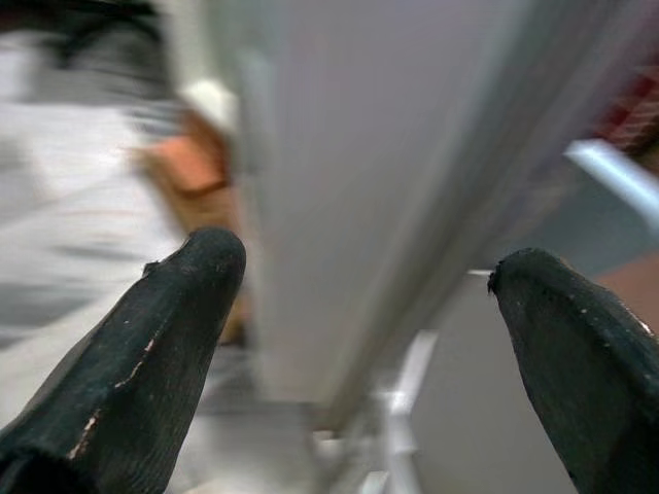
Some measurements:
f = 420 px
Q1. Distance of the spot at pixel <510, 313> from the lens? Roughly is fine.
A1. 9 cm

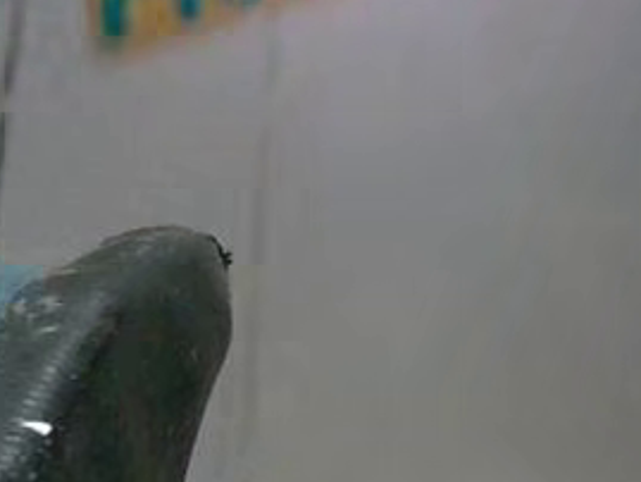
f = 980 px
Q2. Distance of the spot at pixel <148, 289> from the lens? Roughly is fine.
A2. 8 cm

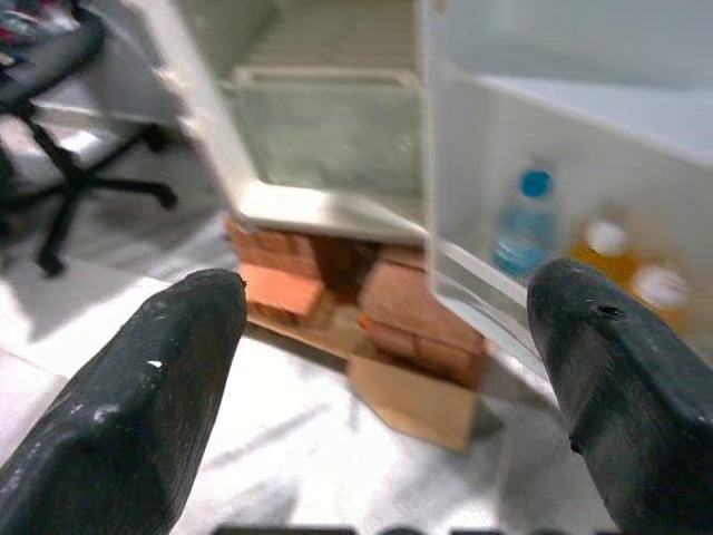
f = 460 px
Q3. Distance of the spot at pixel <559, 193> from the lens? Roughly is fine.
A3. 44 cm

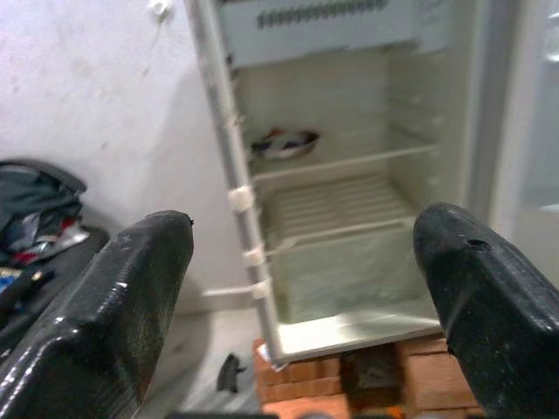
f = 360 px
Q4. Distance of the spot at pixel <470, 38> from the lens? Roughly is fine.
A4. 55 cm

